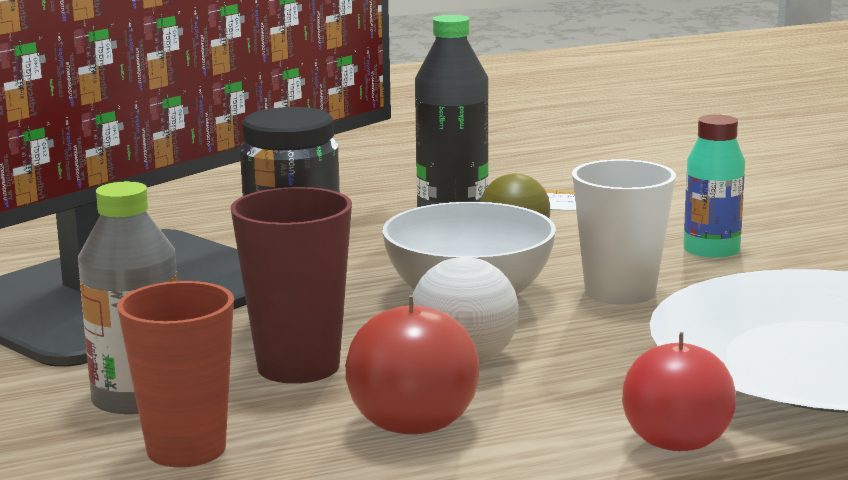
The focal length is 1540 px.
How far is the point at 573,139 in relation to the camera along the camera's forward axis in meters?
1.52

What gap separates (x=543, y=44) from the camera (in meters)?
5.27

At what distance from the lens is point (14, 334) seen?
104.1 centimetres

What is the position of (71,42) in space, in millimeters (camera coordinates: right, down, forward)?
(-240, -135, 1049)

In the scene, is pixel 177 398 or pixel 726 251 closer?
pixel 177 398

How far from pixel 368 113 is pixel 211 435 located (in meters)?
0.47

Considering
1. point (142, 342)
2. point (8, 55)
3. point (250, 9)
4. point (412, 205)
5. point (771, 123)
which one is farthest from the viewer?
point (771, 123)

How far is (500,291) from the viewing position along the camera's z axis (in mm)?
976

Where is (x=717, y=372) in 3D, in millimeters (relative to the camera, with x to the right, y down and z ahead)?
(165, 75, 865)

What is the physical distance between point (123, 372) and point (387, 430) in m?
0.17

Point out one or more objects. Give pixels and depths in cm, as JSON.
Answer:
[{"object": "bottle", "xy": [451, 118], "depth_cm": 126.3}]

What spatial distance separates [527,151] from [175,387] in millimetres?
695

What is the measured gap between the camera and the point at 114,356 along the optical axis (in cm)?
93.1

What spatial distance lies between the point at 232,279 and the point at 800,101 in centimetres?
77.5

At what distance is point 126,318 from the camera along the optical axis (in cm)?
84.7

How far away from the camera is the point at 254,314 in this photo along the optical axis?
97.5 centimetres

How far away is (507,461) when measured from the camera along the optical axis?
0.88 meters

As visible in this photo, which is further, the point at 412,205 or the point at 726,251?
the point at 412,205
